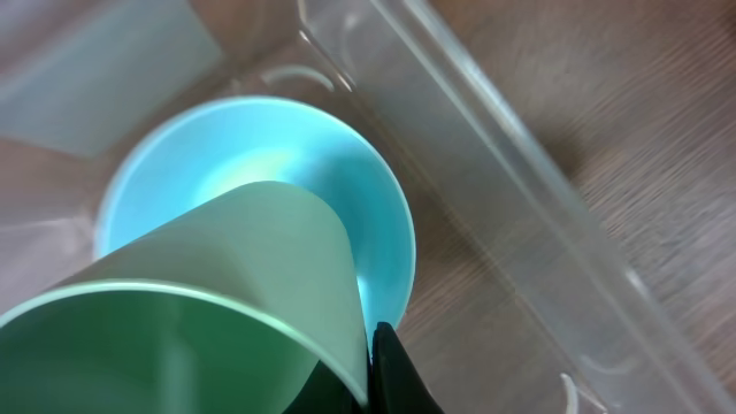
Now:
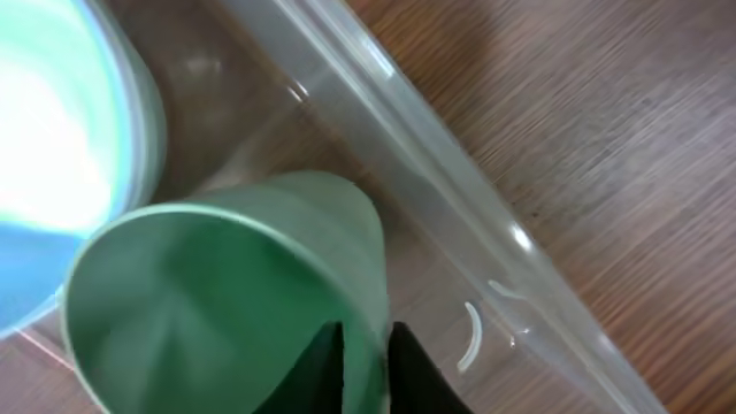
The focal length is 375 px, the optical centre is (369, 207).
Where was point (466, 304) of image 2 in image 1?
[562, 375]
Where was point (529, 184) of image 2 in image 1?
[613, 275]
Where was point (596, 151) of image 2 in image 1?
[666, 251]
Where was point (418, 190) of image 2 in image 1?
[524, 275]
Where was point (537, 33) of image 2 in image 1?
[615, 162]
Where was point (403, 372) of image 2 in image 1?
on the gripper
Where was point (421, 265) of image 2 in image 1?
[525, 338]
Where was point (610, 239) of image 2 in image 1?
[684, 326]
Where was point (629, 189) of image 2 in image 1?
[697, 283]
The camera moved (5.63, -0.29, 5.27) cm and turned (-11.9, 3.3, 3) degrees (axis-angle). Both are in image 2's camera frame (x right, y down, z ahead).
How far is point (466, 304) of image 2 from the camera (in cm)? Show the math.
In image 1: (562, 375)
Lens distortion: small
Corrected for the turn = (562, 375) rotated by (11.9, -3.3, -3) degrees = (530, 277)
Disparity in x = 530 - 466 = 64 px
Pixels from centre = 530 - 369 = 161 px
Depth = (focal length × move right - pixels from centre × move ahead) / disparity = (375 × 5.63 - 161 × 5.27) / 64 = (2111.25 - 848.47) / 64 = 1262.78 / 64 = 19.7 cm
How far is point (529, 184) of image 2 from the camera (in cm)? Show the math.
In image 1: (613, 275)
Lens distortion: small
Corrected for the turn = (613, 275) rotated by (11.9, -3.3, -3) degrees = (582, 184)
Disparity in x = 582 - 529 = 53 px
Pixels from centre = 582 - 369 = 213 px
Depth = (focal length × move right - pixels from centre × move ahead) / disparity = (375 × 5.63 - 213 × 5.27) / 53 = (2111.25 - 1122.51) / 53 = 988.74 / 53 = 18.7 cm
